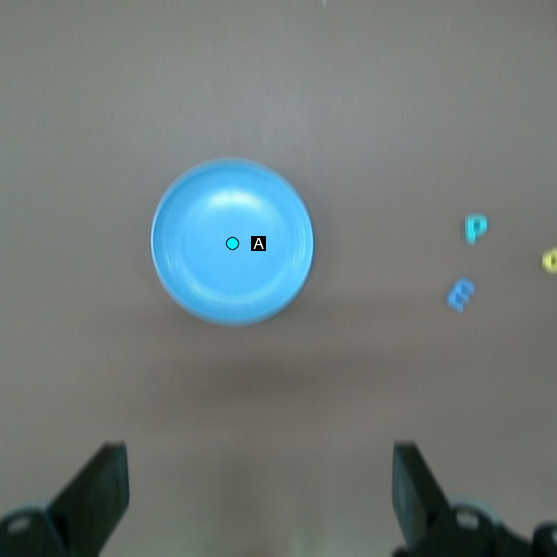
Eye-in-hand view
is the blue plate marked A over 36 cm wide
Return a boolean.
false

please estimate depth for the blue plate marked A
56.8 cm

